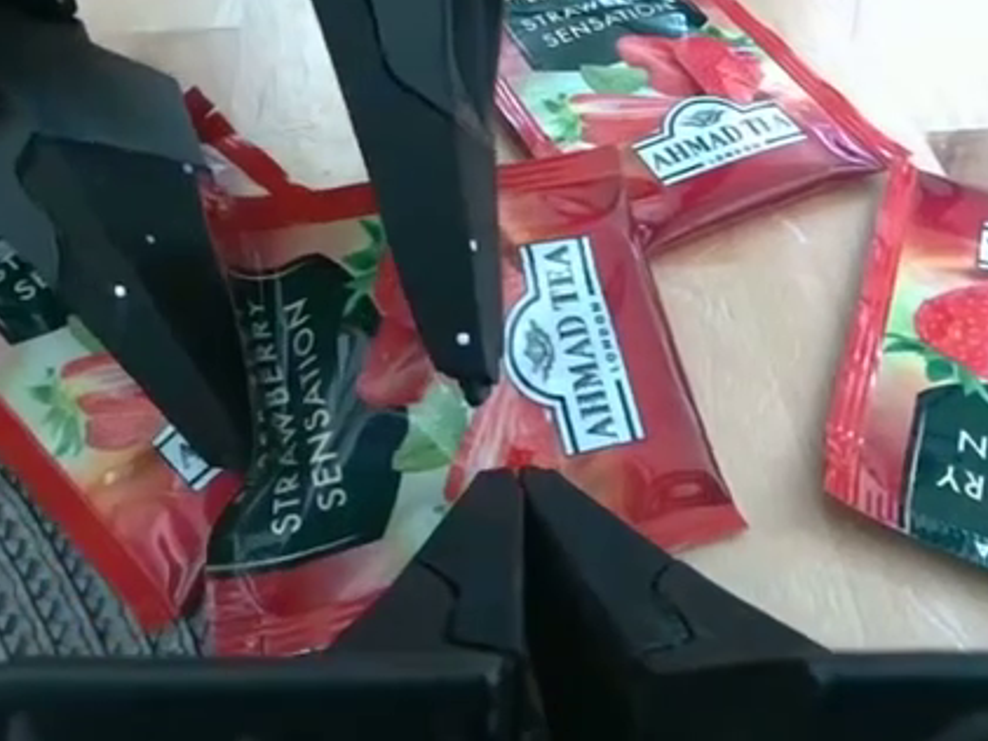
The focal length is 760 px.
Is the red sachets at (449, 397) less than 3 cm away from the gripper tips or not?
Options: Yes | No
Yes
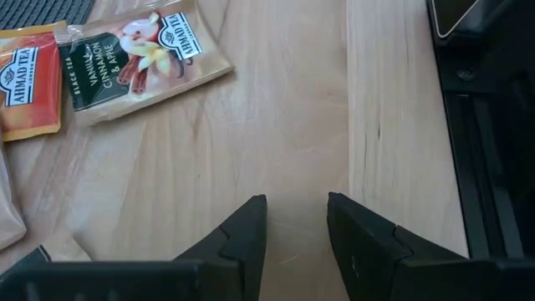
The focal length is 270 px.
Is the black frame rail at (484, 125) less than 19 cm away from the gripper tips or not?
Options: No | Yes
Yes
